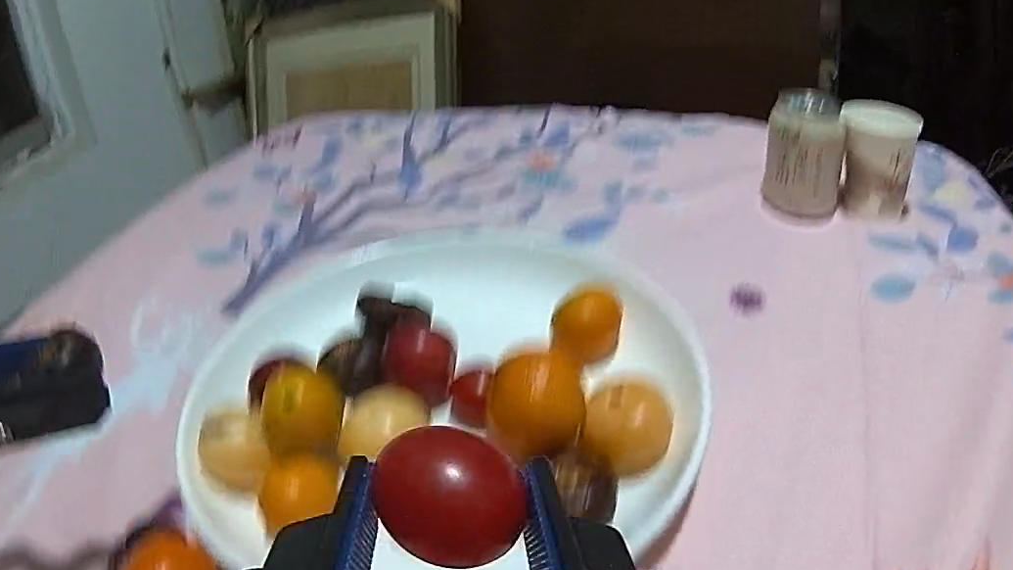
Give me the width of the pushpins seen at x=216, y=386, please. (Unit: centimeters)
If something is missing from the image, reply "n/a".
n/a
